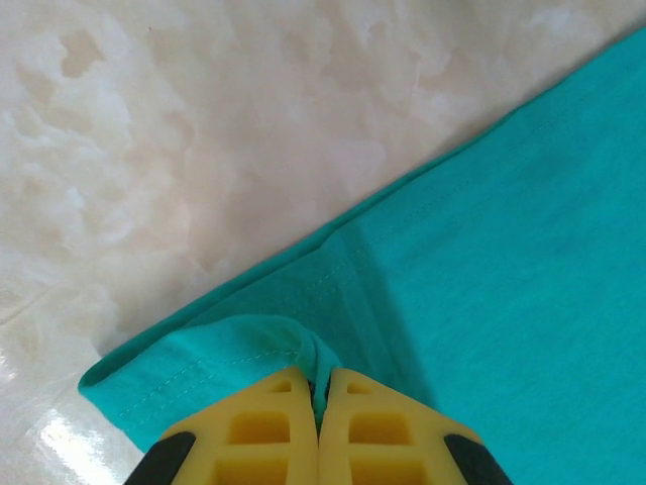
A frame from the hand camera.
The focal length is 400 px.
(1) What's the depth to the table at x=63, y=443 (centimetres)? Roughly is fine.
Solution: ~13 centimetres
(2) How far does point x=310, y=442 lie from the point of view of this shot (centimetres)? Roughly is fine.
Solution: ~6 centimetres
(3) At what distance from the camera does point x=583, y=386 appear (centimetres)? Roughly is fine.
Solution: ~18 centimetres
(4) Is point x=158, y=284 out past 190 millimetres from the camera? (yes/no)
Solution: no
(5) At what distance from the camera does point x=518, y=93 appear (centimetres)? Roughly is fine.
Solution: ~15 centimetres
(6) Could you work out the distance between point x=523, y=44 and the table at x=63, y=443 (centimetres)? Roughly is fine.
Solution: ~22 centimetres
